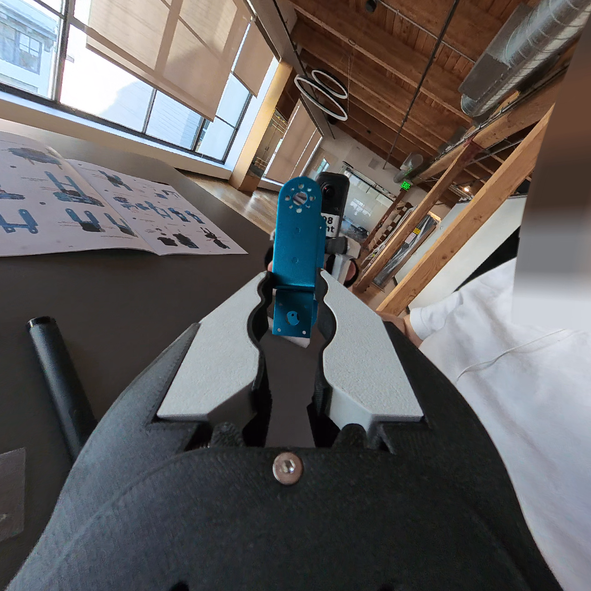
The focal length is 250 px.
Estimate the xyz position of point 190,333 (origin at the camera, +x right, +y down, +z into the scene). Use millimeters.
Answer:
(-38, 14, 90)

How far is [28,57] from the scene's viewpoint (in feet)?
8.11

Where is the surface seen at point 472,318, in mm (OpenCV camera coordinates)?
(228, 29, 318)

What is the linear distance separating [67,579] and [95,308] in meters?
0.25

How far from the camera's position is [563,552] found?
15.8 cm

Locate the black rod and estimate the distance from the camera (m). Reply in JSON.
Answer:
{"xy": [57, 377], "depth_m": 0.165}

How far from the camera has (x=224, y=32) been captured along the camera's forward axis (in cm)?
387.1

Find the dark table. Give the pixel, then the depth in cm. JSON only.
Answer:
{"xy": [134, 319], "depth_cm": 25.0}

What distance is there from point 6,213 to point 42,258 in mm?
76

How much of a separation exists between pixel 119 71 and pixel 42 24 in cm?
80.3

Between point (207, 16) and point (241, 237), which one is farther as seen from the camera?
point (207, 16)

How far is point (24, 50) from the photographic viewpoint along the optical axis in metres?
2.42

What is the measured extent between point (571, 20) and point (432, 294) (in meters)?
3.98

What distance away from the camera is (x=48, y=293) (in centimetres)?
22.3

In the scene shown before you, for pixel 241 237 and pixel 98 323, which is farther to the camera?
pixel 241 237

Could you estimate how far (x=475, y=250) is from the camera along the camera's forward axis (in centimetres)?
465.2

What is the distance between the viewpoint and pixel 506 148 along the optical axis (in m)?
3.85

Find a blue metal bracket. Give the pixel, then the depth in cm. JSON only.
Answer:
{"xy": [297, 252], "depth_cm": 14.1}

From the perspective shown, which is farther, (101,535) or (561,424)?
(561,424)

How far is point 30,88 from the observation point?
2618 millimetres

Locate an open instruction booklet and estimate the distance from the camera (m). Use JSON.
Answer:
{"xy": [96, 207], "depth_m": 0.345}
